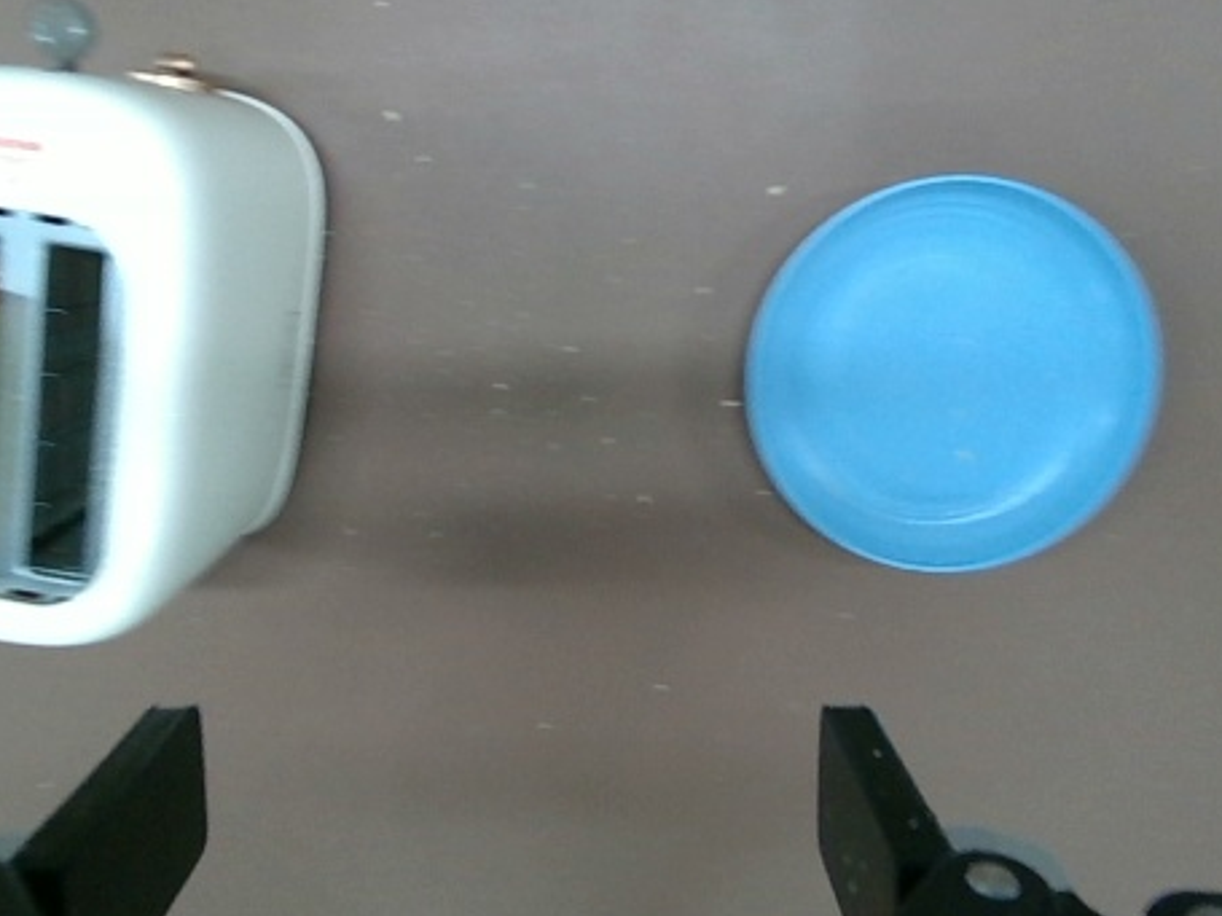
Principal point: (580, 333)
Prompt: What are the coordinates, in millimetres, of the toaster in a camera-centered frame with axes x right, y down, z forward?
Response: (-160, -44, 375)

